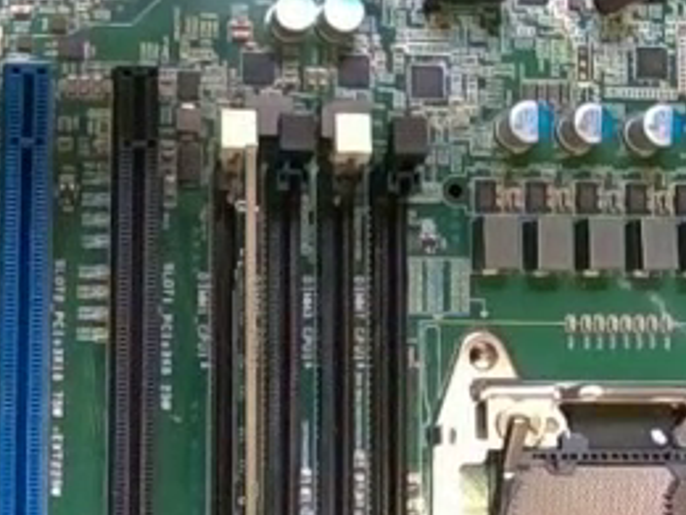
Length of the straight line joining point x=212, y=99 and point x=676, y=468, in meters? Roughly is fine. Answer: 0.12 meters.
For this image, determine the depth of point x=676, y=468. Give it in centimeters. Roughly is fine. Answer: 22 centimeters.
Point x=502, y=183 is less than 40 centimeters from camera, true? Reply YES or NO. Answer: YES.
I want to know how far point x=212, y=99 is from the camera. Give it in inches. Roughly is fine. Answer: 8 inches.
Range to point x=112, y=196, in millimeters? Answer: 195 millimeters.
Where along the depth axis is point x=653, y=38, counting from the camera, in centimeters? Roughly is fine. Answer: 23 centimeters.
